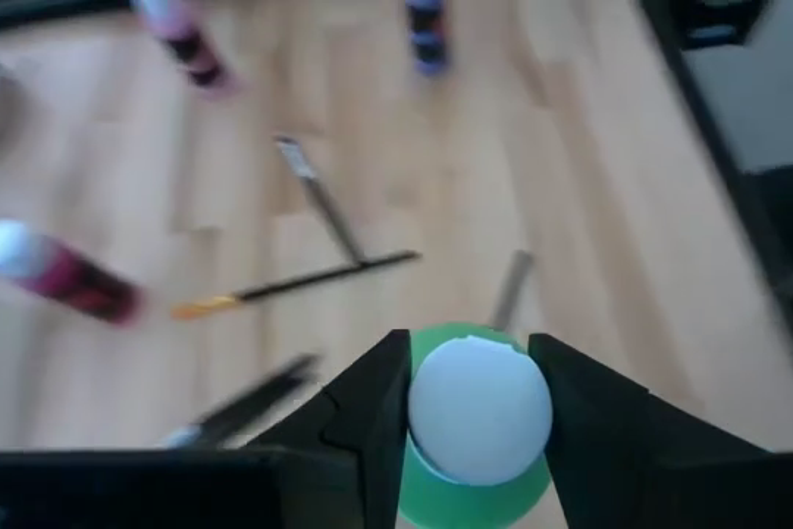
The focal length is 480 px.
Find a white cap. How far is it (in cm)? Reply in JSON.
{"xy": [479, 406], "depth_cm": 8.5}
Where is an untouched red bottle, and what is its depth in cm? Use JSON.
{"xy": [22, 254], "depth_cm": 25.5}
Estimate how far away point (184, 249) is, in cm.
35.4
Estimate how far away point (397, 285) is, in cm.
32.4
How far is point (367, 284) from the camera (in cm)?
32.6
